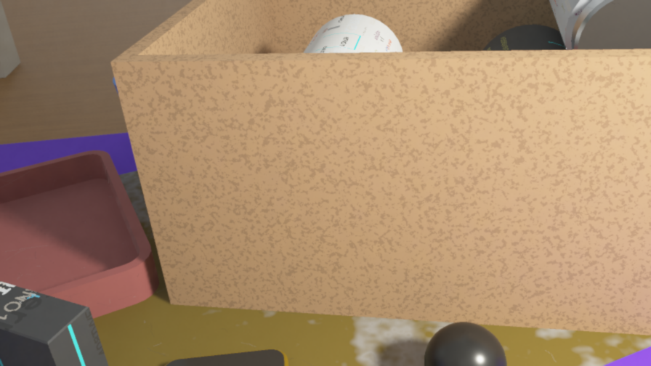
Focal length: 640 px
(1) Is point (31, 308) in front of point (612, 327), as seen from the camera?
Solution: yep
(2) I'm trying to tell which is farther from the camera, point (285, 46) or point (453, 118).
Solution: point (285, 46)
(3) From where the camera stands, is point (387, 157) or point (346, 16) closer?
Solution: point (387, 157)
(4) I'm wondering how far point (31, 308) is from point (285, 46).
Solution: 380 millimeters
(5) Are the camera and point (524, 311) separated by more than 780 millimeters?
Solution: nope
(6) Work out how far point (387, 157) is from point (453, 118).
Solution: 42 millimeters
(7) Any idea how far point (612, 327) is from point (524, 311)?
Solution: 51 millimeters
